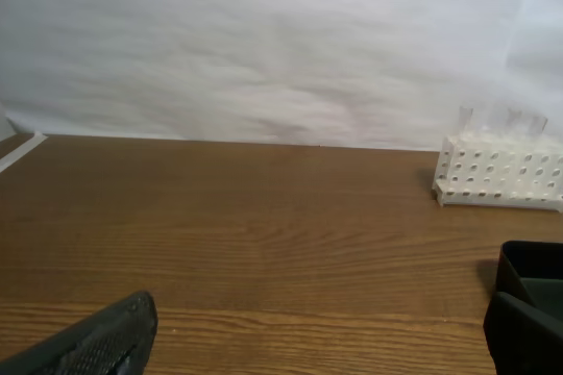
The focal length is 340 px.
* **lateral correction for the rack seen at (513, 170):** Right.
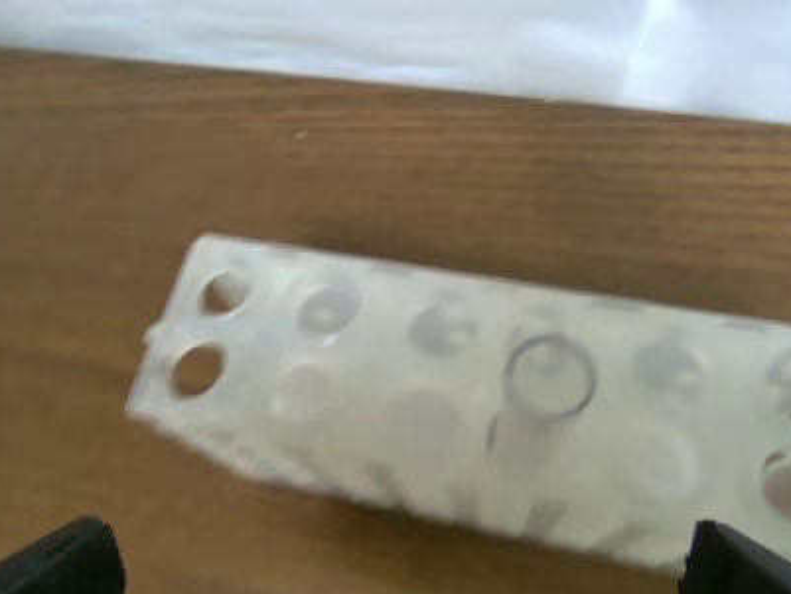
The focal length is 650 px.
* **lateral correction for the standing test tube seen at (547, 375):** Right.
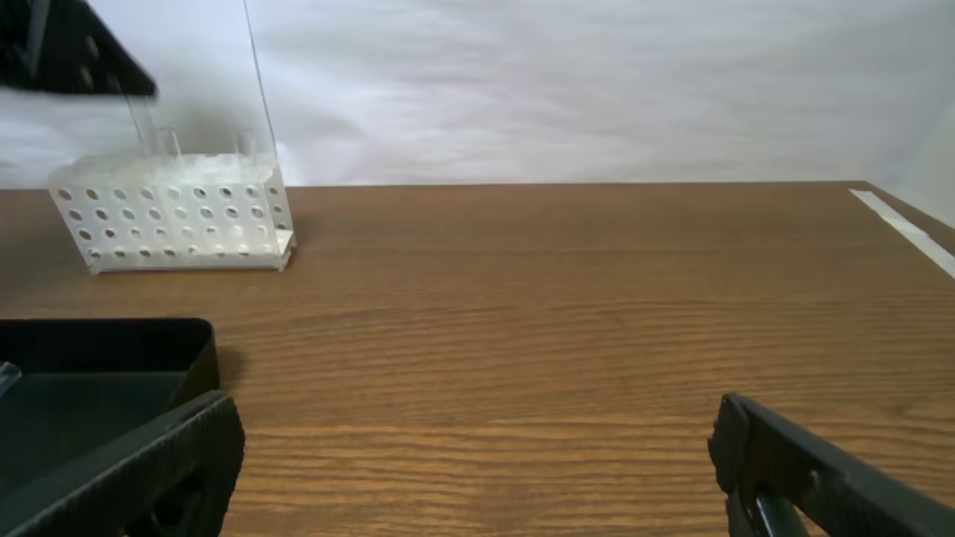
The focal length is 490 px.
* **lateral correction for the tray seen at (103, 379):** Left.
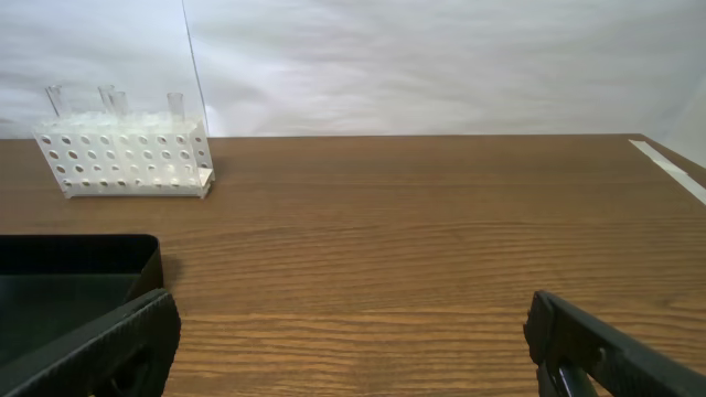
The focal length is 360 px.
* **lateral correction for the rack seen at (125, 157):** Left.
